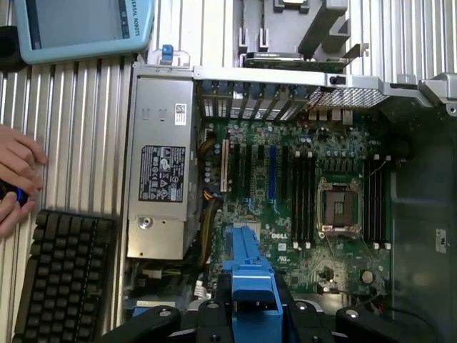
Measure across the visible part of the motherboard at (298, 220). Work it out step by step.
Actual size ≈ 29.4 cm
Endpoints: (296, 121), (300, 295)
Apparent size = √((300 - 296)² + (295 - 121)²) = 174 px
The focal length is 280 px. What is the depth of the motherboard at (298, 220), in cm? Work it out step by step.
Depth = focal length × actual size / apparent size = 280 × 29.4 / 174 = 47.3 cm
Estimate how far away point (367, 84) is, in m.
0.338
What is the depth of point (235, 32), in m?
0.506
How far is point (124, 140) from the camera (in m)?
0.493
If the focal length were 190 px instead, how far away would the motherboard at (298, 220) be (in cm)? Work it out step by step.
Depth = focal length × actual size / apparent size = 190 × 29.4 / 174 = 32.1 cm
